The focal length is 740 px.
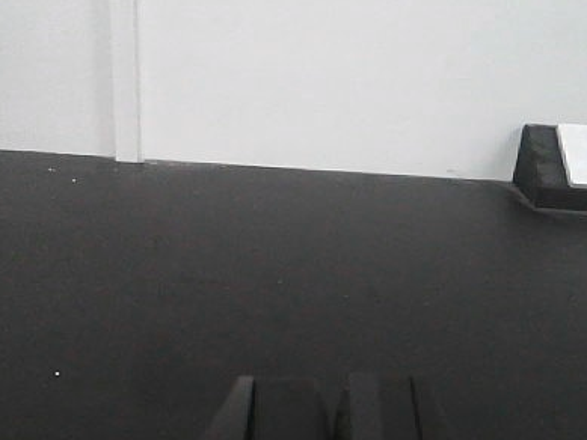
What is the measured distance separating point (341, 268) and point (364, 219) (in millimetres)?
113

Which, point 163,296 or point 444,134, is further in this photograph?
point 444,134

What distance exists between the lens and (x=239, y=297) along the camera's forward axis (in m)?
0.530

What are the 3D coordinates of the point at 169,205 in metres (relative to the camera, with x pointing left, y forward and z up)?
(0.112, 0.686, 0.013)

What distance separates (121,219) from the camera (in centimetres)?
64.7

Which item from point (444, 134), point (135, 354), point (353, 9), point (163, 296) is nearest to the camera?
point (135, 354)

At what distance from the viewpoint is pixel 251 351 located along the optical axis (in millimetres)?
463

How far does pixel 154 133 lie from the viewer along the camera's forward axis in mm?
800

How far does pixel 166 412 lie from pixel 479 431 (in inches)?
6.67

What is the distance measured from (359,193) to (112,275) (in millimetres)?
293

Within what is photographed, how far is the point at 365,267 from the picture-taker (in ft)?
1.939

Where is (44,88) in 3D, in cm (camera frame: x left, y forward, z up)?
(25.1, 77.7, 13.3)

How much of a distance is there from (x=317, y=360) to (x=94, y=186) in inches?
13.83

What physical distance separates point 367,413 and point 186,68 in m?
0.707

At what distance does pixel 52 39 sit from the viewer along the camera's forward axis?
75.9cm

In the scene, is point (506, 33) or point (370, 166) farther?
point (370, 166)

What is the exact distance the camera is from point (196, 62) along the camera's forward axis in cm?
77.2

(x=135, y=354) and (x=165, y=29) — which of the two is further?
(x=165, y=29)

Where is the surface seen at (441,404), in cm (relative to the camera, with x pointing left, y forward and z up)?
(-8.5, 42.2, -10.6)

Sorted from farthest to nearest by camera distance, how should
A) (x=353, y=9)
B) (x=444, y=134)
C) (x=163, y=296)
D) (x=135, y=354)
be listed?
(x=444, y=134)
(x=353, y=9)
(x=163, y=296)
(x=135, y=354)

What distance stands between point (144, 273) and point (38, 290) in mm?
73

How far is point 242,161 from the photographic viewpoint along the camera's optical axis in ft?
2.668

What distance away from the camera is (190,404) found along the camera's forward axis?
409 mm
